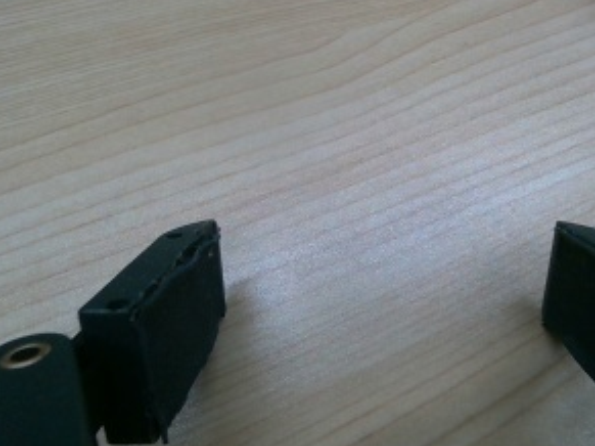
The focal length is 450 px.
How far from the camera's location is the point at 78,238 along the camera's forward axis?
0.398ft

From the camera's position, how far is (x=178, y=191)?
0.126 metres

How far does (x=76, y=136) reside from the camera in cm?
13.8

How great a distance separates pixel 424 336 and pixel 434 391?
0.040 ft

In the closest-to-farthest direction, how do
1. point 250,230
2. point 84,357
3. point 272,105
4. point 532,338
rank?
point 84,357 → point 532,338 → point 250,230 → point 272,105

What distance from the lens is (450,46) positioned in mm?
145

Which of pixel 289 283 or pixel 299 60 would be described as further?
pixel 299 60

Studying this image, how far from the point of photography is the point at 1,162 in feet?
0.444

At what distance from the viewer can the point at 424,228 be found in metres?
0.114

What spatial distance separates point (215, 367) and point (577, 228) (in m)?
0.082

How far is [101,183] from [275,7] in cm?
8.7

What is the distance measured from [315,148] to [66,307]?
0.076 metres

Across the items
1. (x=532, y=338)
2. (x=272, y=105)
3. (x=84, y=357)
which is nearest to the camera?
(x=84, y=357)

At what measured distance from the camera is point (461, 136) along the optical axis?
12.7 cm

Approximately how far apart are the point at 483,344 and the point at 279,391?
0.156ft

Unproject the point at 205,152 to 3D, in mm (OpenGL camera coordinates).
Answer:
(-26, 20, -131)

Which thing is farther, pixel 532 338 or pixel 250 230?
pixel 250 230

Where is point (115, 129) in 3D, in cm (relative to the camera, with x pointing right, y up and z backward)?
(-5.4, 2.8, -13.8)

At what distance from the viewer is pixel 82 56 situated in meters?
0.155

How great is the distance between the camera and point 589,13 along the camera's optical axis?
149mm

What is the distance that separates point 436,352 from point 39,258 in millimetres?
101

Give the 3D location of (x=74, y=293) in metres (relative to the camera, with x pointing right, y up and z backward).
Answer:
(-0.054, -0.017, -0.114)
